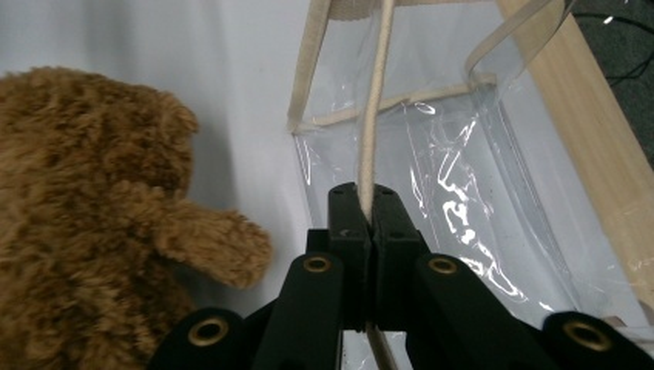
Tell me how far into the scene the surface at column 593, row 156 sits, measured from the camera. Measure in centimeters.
30.0
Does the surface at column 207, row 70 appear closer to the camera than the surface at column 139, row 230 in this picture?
No.
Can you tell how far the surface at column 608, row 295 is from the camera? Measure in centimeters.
26.8
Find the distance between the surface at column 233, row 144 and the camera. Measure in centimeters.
30.2
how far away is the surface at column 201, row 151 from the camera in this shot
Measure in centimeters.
30.0
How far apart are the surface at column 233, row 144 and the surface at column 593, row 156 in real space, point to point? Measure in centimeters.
32.5
